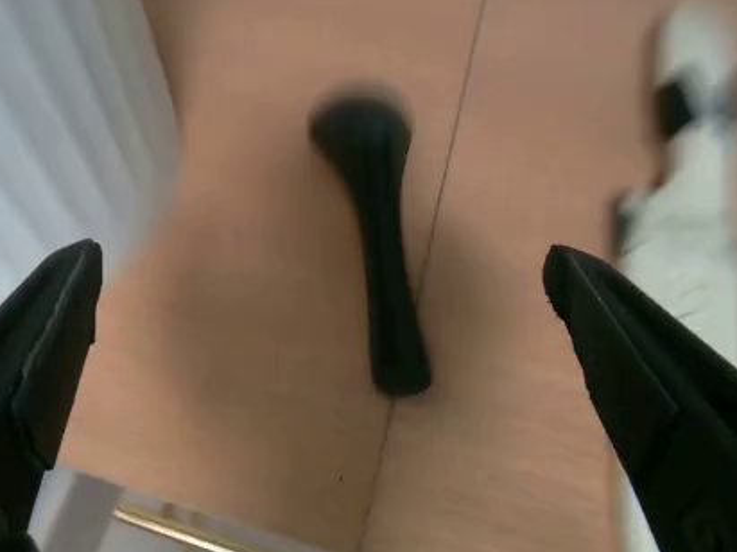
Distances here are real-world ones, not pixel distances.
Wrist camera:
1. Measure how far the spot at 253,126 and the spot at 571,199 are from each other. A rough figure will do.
~16 cm
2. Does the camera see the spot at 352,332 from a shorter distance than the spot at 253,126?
yes
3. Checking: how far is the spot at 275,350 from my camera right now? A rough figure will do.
~23 cm
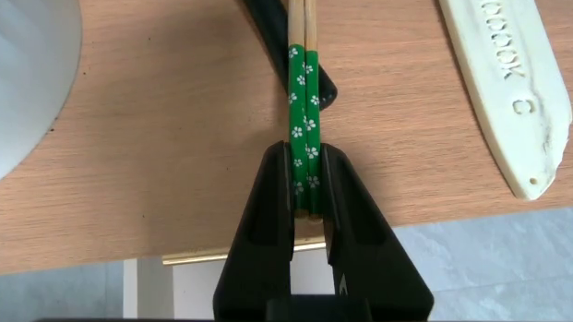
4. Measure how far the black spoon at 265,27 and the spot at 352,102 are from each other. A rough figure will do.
~6 cm
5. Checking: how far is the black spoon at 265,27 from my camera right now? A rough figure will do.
~15 cm
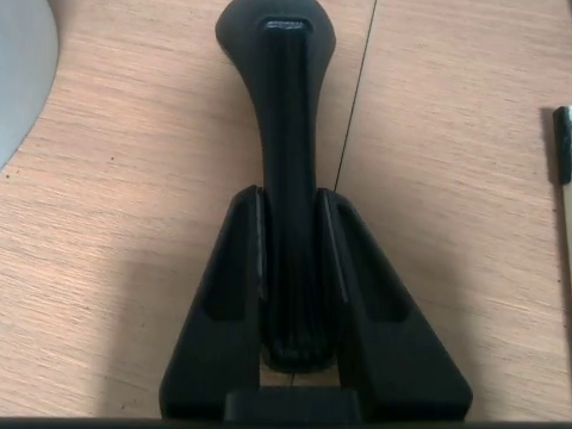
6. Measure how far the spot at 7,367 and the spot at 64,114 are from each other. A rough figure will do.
~10 cm
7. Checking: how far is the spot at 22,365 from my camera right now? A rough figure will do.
~12 cm
